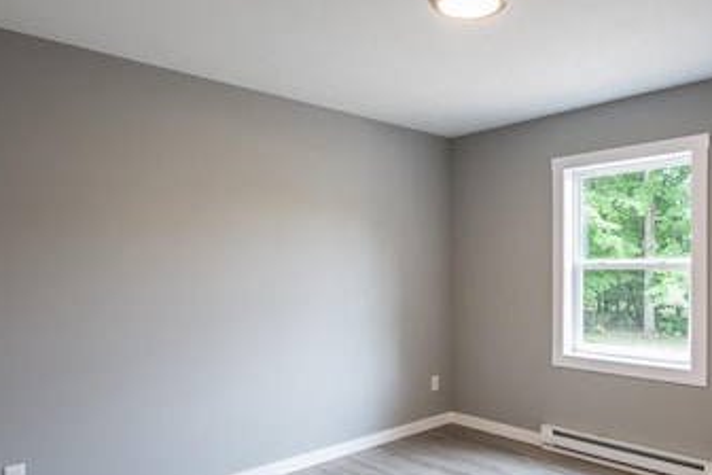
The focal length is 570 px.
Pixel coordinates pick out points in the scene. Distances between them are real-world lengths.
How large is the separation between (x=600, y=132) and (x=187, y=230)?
2.74 m

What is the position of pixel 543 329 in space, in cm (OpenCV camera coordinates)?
(141, 69, 405)

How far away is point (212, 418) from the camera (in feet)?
11.3

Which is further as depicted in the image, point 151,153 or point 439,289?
point 439,289

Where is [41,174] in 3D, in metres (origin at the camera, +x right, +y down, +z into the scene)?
(-1.49, -0.28, 3.00)

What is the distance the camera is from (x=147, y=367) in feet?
10.6

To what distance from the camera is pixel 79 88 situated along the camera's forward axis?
3144 millimetres

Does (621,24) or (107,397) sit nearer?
(621,24)

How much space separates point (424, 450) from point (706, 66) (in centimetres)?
309

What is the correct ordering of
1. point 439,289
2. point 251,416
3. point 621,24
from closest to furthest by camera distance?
point 621,24 → point 251,416 → point 439,289

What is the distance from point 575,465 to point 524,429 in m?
0.60

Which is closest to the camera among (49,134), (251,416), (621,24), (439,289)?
(621,24)

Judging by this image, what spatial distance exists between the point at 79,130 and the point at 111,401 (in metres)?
1.40

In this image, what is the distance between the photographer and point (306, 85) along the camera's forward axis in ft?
11.9

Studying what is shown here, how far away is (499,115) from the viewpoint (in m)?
4.15

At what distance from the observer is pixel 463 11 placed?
2.42m

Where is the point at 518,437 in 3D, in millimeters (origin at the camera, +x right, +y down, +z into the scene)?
(1277, 1567, 4186)

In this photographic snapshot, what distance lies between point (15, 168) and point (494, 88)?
8.50 feet

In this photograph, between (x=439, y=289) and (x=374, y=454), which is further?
(x=439, y=289)

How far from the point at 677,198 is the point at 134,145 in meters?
3.23

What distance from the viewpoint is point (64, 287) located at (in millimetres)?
3029

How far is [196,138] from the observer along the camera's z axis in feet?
11.5

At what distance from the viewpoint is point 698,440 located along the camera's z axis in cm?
314
